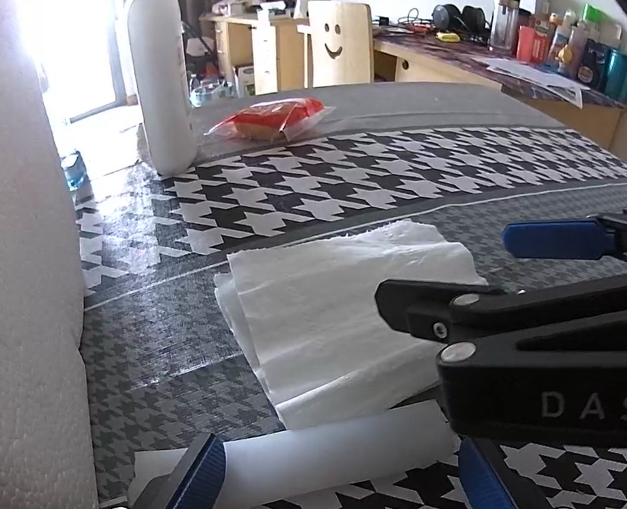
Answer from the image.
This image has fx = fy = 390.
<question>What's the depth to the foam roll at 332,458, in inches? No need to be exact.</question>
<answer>4 inches</answer>
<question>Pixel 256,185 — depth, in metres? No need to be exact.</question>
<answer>0.25 metres</answer>
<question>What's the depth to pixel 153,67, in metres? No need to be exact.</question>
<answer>0.22 metres</answer>
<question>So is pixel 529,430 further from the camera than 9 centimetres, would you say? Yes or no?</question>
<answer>No</answer>
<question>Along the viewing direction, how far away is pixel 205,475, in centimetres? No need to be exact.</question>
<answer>9 centimetres</answer>
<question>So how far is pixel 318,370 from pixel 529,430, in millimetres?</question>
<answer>89 millimetres</answer>
